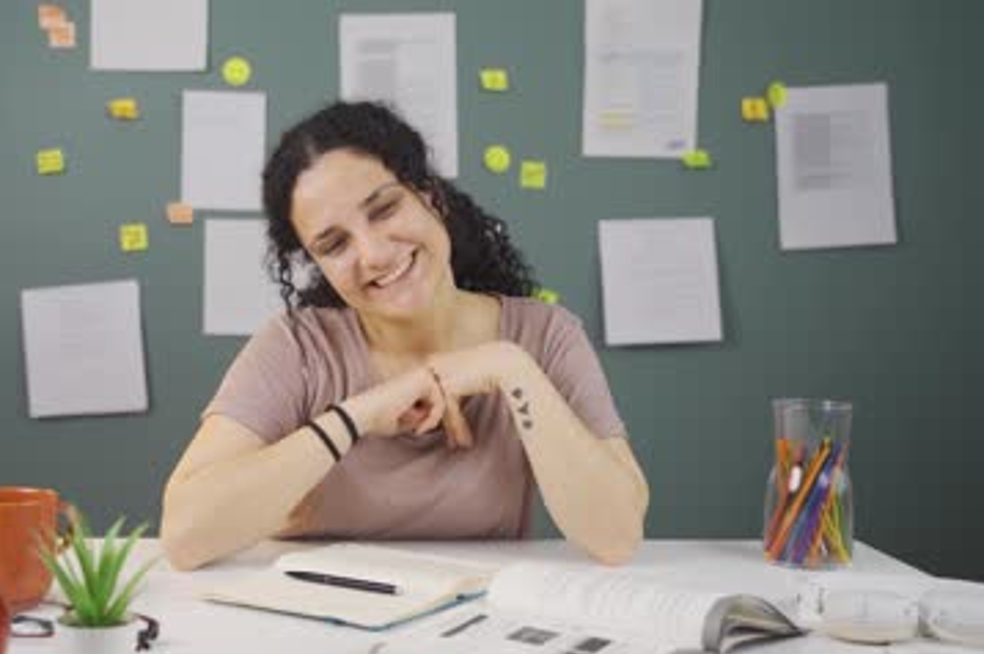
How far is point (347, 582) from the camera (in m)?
1.421
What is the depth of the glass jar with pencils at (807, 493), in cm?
159.1
